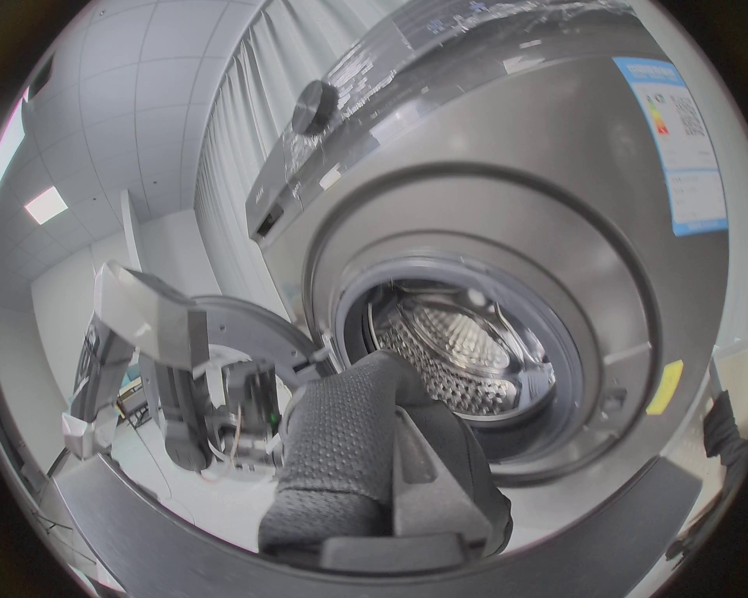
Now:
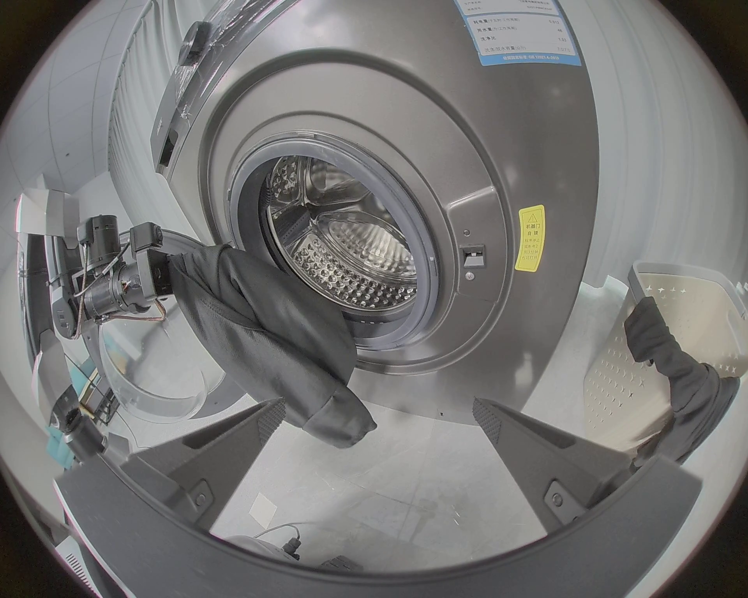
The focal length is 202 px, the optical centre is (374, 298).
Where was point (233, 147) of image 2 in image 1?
[355, 245]
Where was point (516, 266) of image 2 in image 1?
[646, 410]
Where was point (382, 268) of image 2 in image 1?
[470, 359]
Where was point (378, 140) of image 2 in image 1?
[555, 286]
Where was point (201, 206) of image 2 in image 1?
[300, 290]
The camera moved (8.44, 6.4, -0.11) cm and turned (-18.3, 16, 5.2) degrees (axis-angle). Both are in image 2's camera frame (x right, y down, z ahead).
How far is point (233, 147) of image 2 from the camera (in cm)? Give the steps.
Same point in image 1: (355, 245)
Lens distortion: too large to triangulate
Depth by eye: about 17.6 cm
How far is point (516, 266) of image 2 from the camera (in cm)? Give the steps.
Same point in image 1: (646, 410)
Lens distortion: too large to triangulate
Depth by eye: about 14.7 cm
